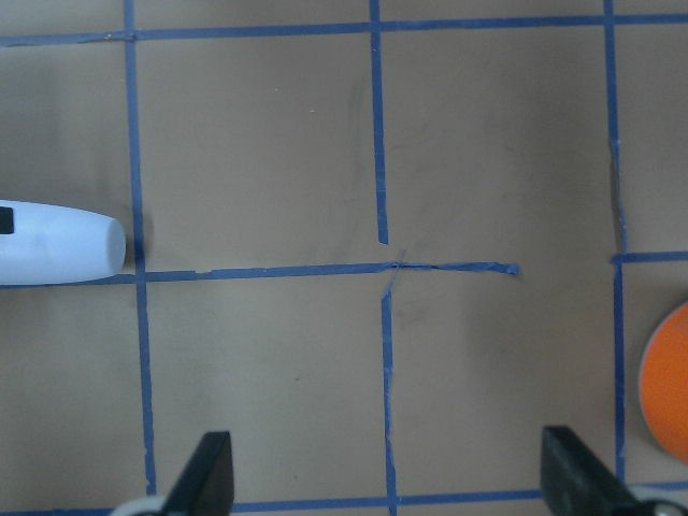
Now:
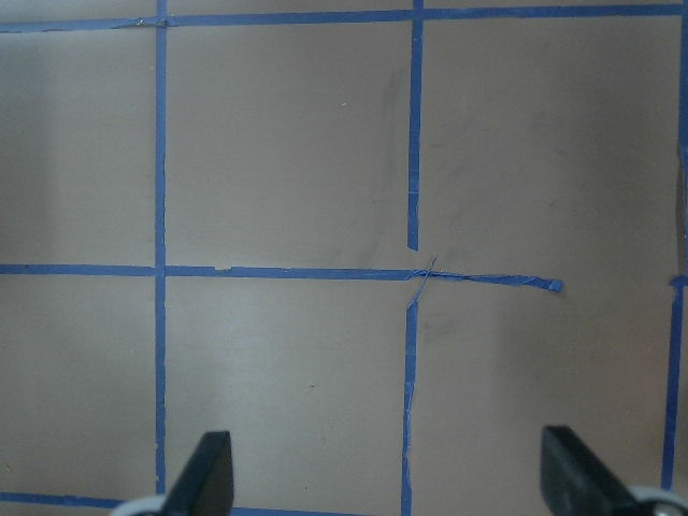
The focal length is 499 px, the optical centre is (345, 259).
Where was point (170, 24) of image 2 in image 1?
[138, 38]
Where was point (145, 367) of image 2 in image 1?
[130, 373]
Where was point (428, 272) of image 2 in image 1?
[399, 264]
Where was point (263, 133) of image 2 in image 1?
[236, 141]
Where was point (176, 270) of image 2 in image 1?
[157, 276]
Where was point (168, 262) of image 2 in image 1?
[148, 269]
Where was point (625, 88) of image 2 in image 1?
[562, 90]
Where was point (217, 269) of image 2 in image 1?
[198, 272]
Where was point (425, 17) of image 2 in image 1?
[381, 29]
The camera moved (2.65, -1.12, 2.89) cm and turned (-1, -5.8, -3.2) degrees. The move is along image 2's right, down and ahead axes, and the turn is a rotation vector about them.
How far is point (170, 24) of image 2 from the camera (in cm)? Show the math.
In image 1: (138, 38)
Lens distortion: small
With the camera's turn undone = (138, 38) rotated by (1, 5.8, 3.2) degrees = (206, 26)
Parallax in x = 206 - 170 = 36 px
Pixels from centre = 206 - 345 = -139 px
Depth = (focal length * move right - pixels from centre * move ahead) / parallax = (499 * 2.65 - (-139) * 2.89) / 36 = (1322.35 - (-401.71)) / 36 = 1724.06 / 36 = 47.9 cm
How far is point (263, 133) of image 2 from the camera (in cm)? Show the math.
In image 1: (236, 141)
Lens distortion: small
With the camera's turn undone = (236, 141) rotated by (1, 5.8, 3.2) degrees = (294, 129)
Parallax in x = 294 - 263 = 31 px
Pixels from centre = 294 - 345 = -51 px
Depth = (focal length * move right - pixels from centre * move ahead) / parallax = (499 * 2.65 - (-51) * 2.89) / 31 = (1322.35 - (-147.39)) / 31 = 1469.74 / 31 = 47.4 cm
